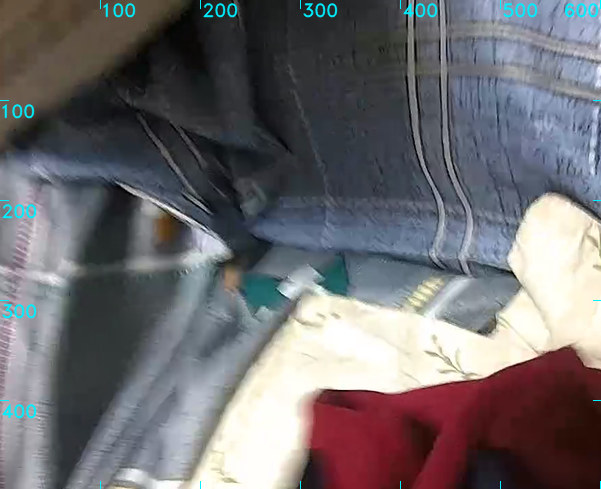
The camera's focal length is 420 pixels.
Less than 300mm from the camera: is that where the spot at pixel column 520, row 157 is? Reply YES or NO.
YES
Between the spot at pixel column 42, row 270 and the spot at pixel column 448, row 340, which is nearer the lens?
The spot at pixel column 448, row 340
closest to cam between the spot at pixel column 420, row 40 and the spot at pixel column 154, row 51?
The spot at pixel column 420, row 40
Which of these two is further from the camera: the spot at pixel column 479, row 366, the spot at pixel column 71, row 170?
The spot at pixel column 71, row 170
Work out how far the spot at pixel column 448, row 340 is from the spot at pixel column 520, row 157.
78mm
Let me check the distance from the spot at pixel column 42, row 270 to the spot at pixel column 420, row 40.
227mm
